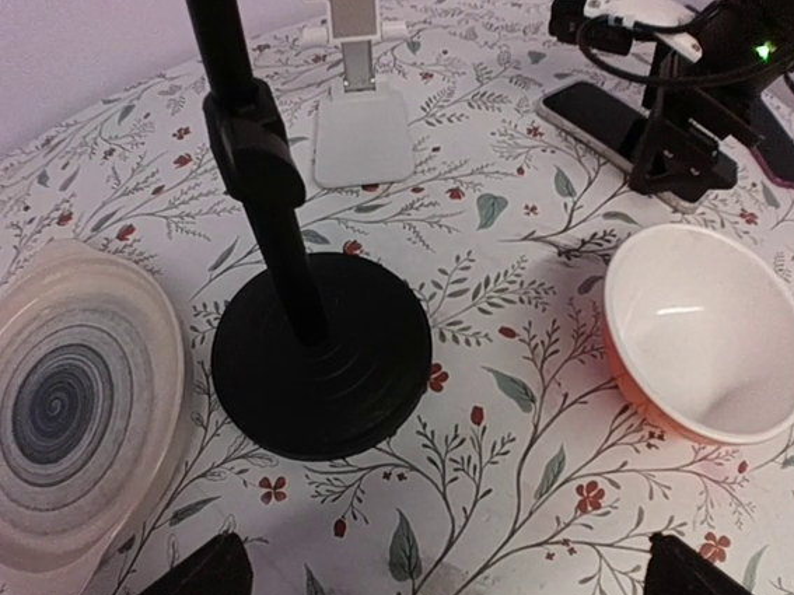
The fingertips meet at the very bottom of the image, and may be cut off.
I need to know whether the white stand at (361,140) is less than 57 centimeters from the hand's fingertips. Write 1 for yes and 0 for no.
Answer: 1
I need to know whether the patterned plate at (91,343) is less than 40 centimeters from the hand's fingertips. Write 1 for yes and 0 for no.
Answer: 1
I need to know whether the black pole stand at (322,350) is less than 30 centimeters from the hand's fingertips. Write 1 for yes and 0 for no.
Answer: 1
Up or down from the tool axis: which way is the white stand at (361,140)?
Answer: up
